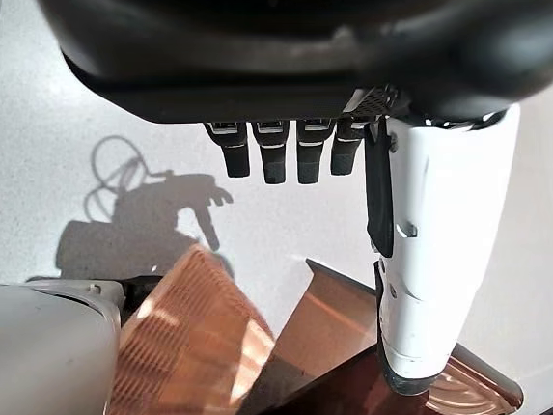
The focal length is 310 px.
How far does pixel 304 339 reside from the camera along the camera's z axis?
2.313 feet

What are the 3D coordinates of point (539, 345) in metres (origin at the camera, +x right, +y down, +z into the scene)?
(0.867, 0.458, 1.004)

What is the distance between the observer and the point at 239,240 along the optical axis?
0.690 metres

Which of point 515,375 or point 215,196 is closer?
point 215,196

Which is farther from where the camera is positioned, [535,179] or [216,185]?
[535,179]

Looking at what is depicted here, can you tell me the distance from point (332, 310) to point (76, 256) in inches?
21.06

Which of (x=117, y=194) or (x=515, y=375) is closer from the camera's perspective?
(x=117, y=194)

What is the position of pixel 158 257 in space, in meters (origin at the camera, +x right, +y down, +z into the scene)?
(-0.229, 0.097, 0.627)

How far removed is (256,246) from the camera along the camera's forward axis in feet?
2.301

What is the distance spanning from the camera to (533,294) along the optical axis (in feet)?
3.374

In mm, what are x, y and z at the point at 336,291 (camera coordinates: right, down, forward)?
(139, 195, 725)

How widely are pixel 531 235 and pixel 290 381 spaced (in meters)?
0.985

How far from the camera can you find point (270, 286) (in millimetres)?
699

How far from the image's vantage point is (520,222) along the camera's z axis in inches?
41.38

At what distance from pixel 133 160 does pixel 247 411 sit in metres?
0.549

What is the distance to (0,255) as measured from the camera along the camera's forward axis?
0.545m

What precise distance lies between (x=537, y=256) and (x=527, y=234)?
8.8 centimetres

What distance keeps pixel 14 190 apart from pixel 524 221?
4.630 feet

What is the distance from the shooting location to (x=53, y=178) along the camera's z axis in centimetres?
58.4

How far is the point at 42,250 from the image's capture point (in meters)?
0.565

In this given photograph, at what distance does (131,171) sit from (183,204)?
0.116 m
